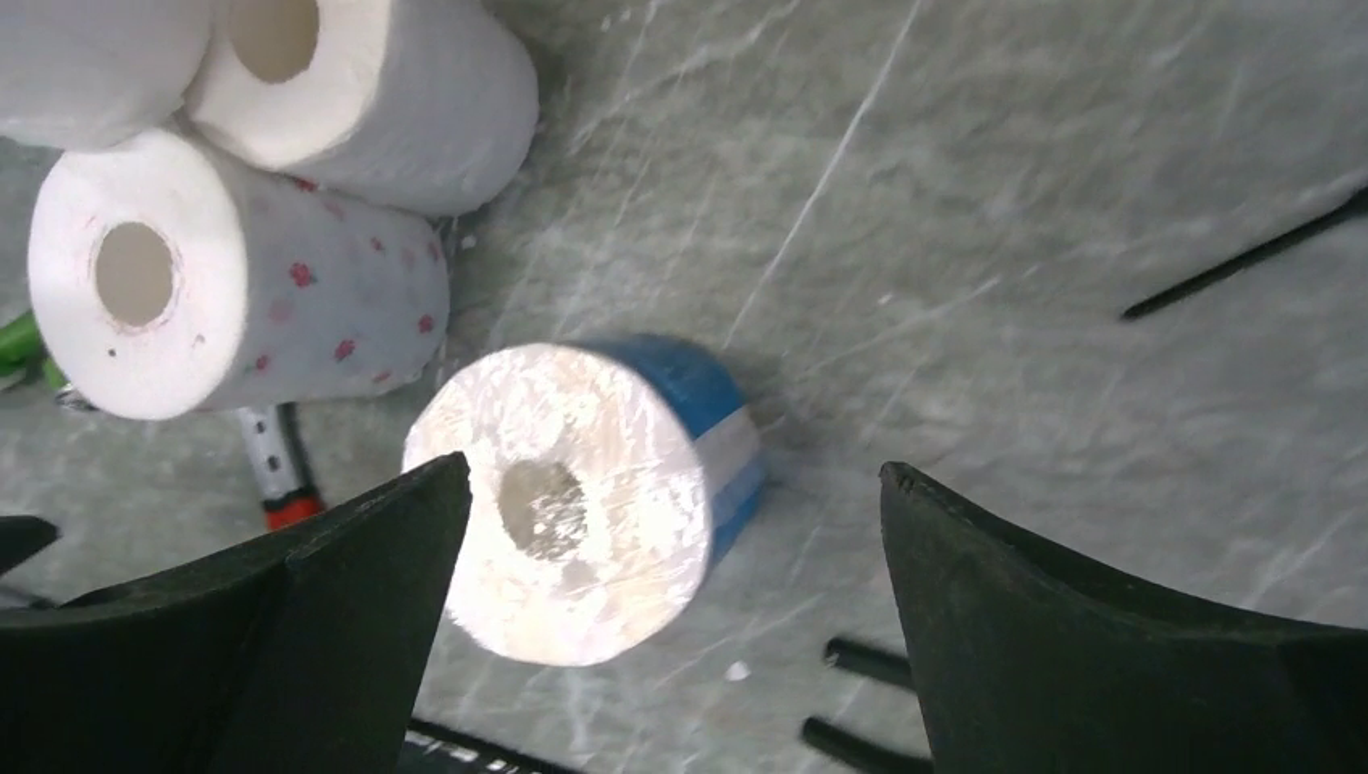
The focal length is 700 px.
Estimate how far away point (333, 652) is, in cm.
9.4
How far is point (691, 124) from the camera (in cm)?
31.5
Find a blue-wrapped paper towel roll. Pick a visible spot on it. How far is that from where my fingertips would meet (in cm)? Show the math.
Where the fingertips would meet: at (669, 471), depth ≈ 14.9 cm
Blue-wrapped paper towel roll: at (600, 428), depth ≈ 22.0 cm
Forward = object depth - fingertip depth = 22.0 - 14.9 = 7.1 cm
Right of the fingertips ≈ -2.4 cm
Down from the fingertips ≈ -0.5 cm
Total distance = √(forward² + right² + down²) = √(7.1² + (-2.4)² + (-0.5)²) = 7.5 cm
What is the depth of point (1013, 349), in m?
0.285
